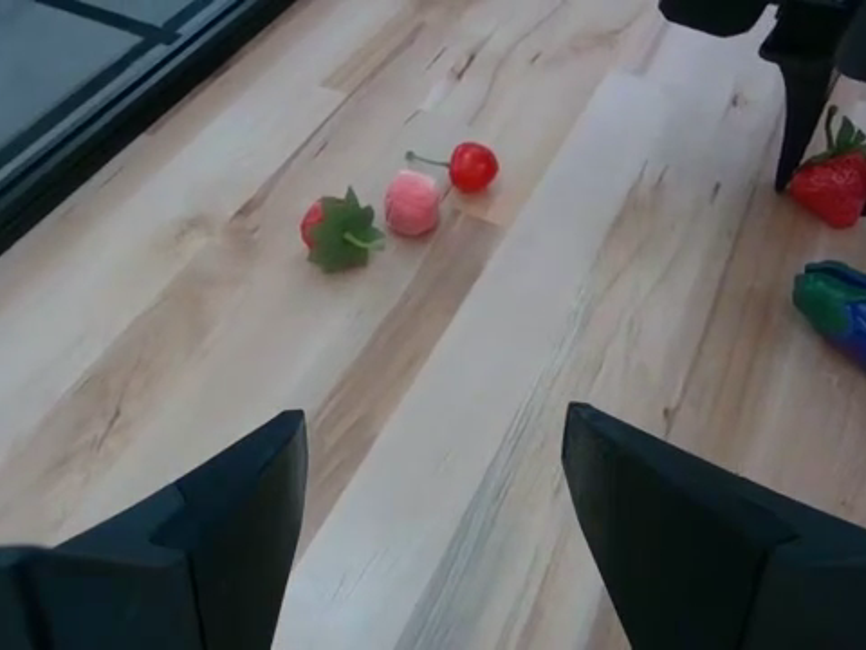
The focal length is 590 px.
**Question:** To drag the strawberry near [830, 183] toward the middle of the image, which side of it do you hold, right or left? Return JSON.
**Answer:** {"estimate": "left"}

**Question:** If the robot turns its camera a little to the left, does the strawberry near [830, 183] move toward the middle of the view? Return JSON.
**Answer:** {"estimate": "no"}

